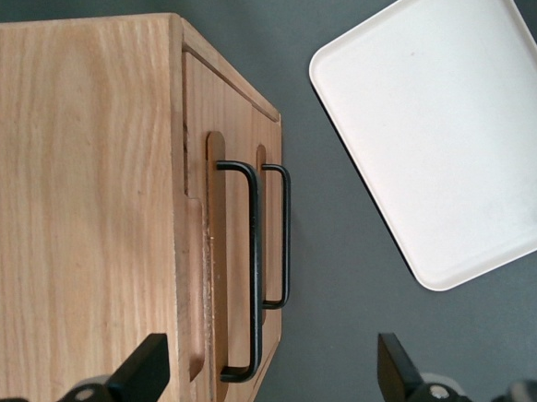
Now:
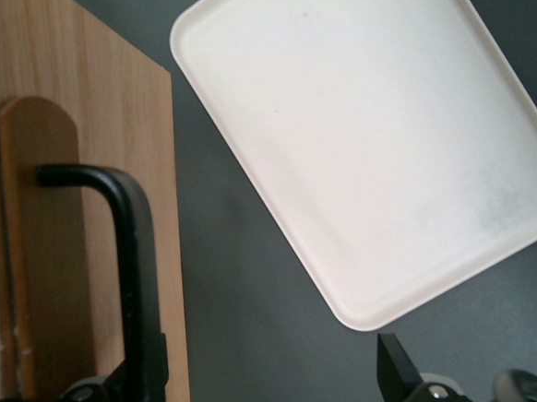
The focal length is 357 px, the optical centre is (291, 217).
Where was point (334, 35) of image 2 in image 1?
[434, 71]
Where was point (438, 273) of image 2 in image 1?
[496, 252]
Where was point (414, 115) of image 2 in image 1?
[489, 135]
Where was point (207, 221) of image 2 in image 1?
[323, 203]
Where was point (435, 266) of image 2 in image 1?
[495, 247]
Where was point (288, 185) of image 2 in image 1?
[388, 180]
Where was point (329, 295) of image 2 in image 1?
[412, 263]
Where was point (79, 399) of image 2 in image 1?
on the gripper
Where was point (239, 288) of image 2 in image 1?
[343, 253]
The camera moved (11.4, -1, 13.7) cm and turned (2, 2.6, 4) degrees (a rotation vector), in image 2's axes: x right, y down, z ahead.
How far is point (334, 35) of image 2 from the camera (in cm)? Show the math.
Match in image 1: (434, 71)
Lens distortion: small
With the camera's turn undone = (434, 71) rotated by (-2, -2.6, -4) degrees = (404, 79)
Shift in x = 404 − 334 = 70 px
Pixels from centre = 404 − 291 = 113 px
Depth = (focal length × move right − pixels from centre × move ahead) / shift = (357 × 11.4 − 113 × 13.7) / 70 = (4069.8 − 1548.1) / 70 = 2521.7 / 70 = 36.0 cm
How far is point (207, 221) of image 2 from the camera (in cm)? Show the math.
Match in image 1: (323, 203)
Lens distortion: small
With the camera's turn undone = (323, 203) rotated by (-2, -2.6, -4) degrees = (306, 214)
Shift in x = 306 − 207 = 99 px
Pixels from centre = 306 − 291 = 15 px
Depth = (focal length × move right − pixels from centre × move ahead) / shift = (357 × 11.4 − 15 × 13.7) / 99 = (4069.8 − 205.5) / 99 = 3864.3 / 99 = 39.0 cm
